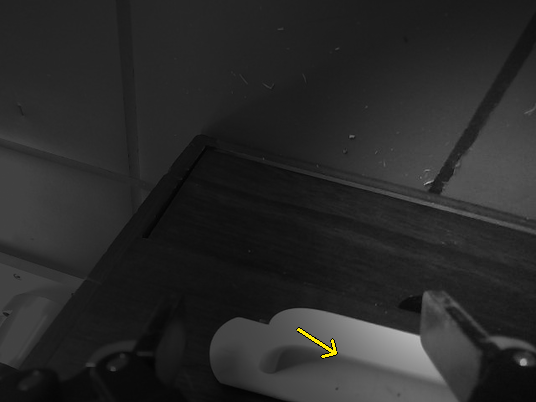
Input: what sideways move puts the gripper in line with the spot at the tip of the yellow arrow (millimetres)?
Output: Right: 13 mm
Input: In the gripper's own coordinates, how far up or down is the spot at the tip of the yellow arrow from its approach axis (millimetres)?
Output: Down: 22 mm
